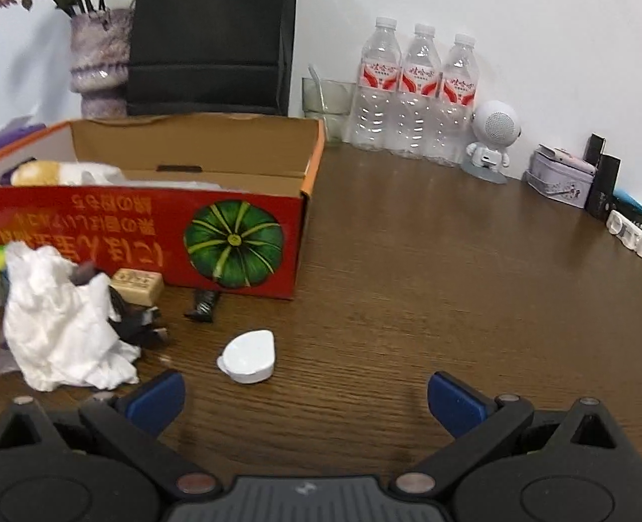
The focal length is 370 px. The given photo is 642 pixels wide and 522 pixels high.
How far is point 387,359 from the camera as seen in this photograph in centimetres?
20.1

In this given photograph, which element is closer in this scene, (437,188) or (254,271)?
(254,271)

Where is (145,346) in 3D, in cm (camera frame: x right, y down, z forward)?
(-9.5, 4.5, 18.2)

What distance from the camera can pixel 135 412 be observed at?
0.296 ft

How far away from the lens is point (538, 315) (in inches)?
9.98

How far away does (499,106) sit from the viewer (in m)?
0.511

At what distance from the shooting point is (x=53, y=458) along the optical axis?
1.92 inches

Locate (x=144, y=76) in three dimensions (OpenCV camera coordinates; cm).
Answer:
(-27.6, -29.8, 49.2)

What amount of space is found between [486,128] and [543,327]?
0.397 m

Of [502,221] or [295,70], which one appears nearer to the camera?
[502,221]

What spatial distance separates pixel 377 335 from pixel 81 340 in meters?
0.163

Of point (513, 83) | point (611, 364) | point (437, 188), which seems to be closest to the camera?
point (611, 364)

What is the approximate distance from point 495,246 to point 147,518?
368 mm

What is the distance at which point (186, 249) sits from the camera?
0.215 m

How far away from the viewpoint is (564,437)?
6.3 cm

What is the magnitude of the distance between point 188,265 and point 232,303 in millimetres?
37

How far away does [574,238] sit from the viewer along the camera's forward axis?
1.335 feet

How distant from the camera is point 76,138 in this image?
0.390 metres

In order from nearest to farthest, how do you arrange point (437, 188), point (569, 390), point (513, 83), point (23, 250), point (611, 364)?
point (23, 250), point (569, 390), point (611, 364), point (437, 188), point (513, 83)

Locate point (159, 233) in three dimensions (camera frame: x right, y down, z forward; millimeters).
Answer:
(-97, -17, 209)

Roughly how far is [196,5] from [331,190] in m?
0.365

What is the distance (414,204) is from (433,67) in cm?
26.6

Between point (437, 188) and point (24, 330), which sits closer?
point (24, 330)
